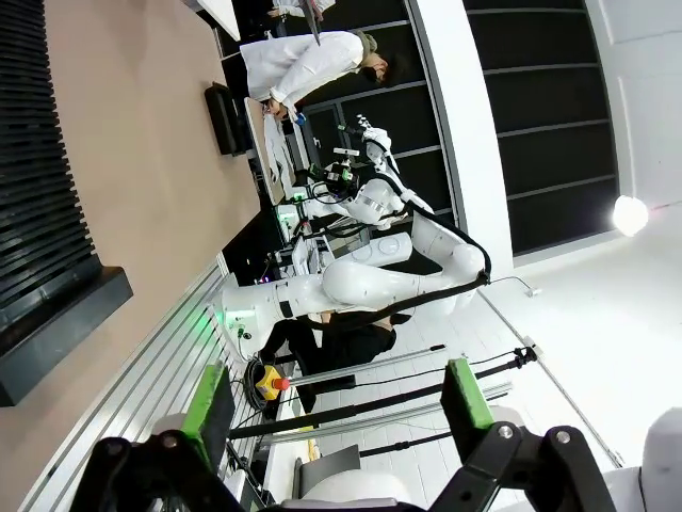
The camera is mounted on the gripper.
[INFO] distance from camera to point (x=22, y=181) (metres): 0.22
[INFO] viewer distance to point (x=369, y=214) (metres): 1.25
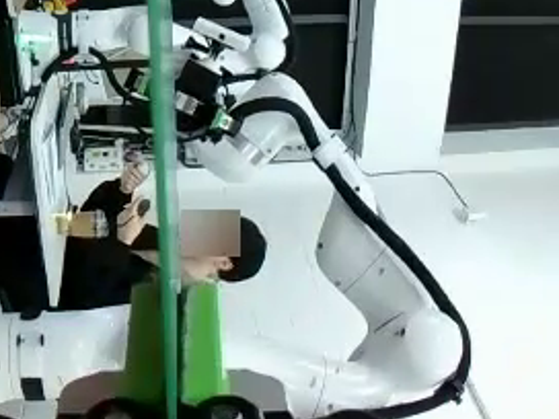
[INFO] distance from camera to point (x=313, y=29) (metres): 5.13
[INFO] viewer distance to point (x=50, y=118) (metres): 2.10
